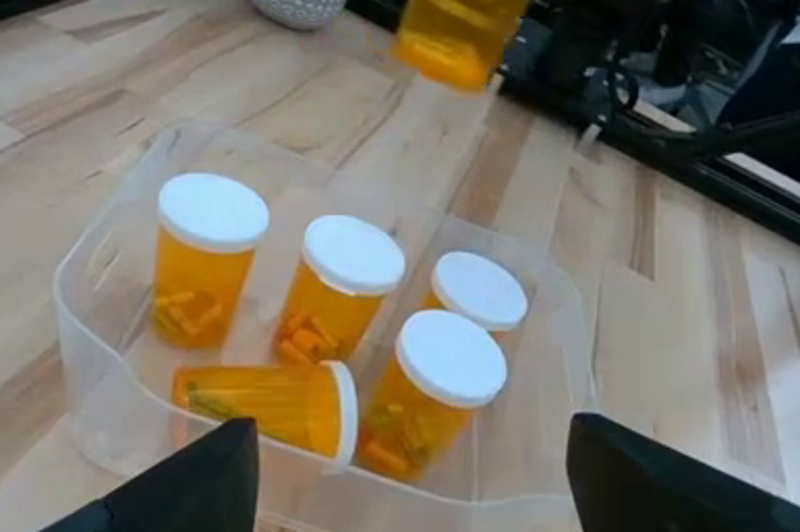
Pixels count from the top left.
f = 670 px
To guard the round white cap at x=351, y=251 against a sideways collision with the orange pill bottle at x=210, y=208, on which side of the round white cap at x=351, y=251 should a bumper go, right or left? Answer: Left
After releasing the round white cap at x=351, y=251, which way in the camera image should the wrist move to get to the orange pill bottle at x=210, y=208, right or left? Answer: Left
